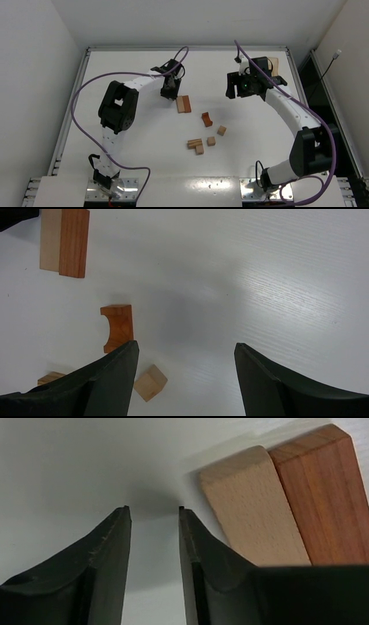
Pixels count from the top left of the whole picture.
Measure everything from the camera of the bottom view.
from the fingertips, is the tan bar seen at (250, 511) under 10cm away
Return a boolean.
true

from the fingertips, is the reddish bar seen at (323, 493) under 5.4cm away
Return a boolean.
false

